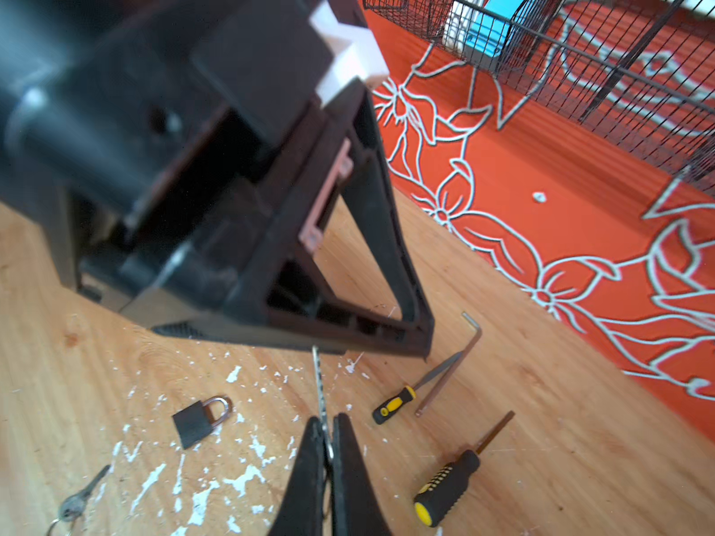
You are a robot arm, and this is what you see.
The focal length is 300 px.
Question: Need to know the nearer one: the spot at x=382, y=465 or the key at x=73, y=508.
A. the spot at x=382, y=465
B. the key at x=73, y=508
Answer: B

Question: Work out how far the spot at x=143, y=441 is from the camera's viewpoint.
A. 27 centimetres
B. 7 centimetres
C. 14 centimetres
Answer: A

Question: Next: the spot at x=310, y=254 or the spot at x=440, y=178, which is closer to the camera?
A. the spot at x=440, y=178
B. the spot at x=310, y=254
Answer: B

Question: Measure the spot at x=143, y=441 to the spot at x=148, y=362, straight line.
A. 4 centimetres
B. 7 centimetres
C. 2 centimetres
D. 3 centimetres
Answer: B

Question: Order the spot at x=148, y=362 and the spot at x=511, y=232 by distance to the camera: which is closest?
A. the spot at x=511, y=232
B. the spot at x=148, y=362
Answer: B

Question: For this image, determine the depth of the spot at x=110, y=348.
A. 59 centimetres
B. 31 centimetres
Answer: B

